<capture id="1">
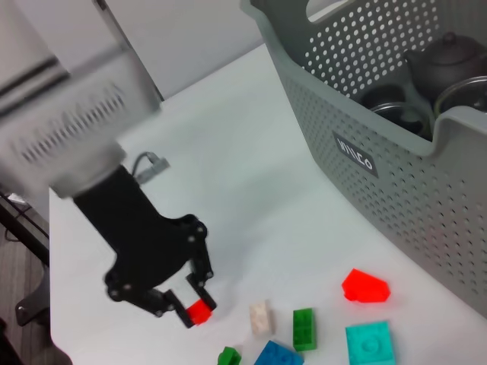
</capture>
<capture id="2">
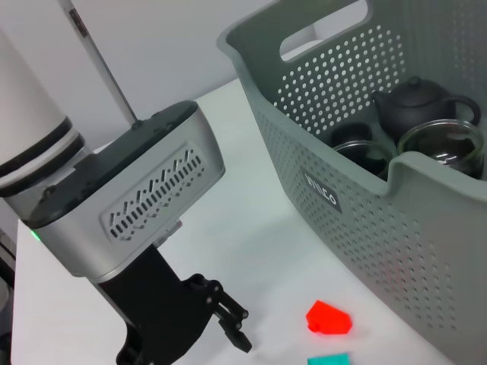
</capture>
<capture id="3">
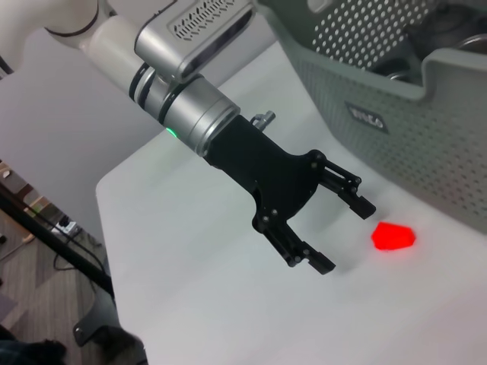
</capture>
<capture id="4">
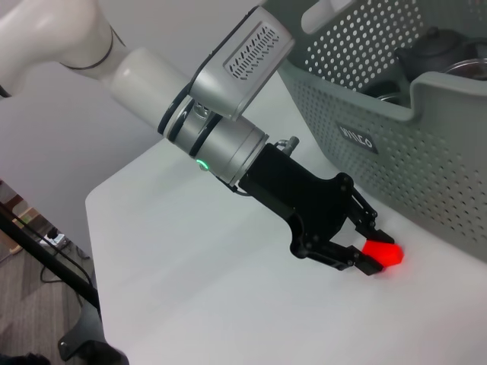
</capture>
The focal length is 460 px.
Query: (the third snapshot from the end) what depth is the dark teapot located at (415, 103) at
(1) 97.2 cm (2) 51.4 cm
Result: (2)
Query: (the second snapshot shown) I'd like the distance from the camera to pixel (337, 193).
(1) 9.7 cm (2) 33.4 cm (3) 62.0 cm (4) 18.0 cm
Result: (2)
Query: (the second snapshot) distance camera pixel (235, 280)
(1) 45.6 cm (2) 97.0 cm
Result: (1)
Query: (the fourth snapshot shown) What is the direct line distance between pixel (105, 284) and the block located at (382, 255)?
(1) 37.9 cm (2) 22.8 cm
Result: (1)
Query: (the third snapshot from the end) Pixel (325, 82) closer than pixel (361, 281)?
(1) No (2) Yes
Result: (1)
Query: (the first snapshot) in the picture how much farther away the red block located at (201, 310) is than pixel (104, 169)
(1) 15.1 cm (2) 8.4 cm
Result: (2)
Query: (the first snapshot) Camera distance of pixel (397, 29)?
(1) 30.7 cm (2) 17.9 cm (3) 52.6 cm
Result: (3)
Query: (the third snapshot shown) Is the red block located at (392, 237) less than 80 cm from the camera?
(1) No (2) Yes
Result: (2)
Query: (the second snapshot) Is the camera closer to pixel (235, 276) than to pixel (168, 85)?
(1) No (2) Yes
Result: (2)
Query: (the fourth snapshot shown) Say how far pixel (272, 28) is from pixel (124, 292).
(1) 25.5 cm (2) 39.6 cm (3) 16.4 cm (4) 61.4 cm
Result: (2)
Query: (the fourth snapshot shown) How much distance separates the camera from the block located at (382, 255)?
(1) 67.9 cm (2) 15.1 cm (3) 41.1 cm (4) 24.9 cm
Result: (3)
